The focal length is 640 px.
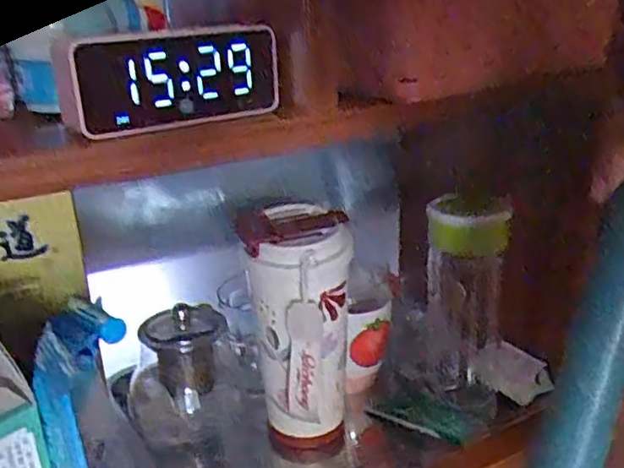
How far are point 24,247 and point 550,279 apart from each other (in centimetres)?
43.0

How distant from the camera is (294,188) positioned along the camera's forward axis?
2.217 feet

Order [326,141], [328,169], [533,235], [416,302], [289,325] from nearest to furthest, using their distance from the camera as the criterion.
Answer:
1. [326,141]
2. [289,325]
3. [533,235]
4. [416,302]
5. [328,169]

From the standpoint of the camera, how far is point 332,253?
478mm

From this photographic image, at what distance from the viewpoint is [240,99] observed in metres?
0.390

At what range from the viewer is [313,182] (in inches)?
26.59

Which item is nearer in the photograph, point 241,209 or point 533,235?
point 533,235

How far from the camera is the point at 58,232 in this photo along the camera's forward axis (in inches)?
17.85

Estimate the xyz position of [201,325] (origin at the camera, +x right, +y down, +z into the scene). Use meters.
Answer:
(-0.100, 0.083, 0.581)

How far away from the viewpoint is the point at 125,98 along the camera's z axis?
1.153ft

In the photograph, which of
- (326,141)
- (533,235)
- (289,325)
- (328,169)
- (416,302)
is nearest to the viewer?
(326,141)

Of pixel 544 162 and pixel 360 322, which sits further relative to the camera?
pixel 360 322

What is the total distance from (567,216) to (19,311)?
1.446 feet

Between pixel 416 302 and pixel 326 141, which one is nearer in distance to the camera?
pixel 326 141

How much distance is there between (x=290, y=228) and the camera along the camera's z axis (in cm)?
49.9

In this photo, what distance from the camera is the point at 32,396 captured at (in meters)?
0.355

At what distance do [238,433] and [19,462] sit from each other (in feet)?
0.918

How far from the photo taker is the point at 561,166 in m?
0.516

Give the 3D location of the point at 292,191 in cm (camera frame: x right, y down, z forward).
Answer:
(-2.0, -4.5, 67.8)

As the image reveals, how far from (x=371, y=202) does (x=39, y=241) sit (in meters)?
0.405

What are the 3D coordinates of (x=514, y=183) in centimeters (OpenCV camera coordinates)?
(15.9, -4.0, 50.7)

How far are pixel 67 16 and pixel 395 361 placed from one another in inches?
16.00

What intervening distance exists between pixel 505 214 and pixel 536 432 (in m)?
0.191
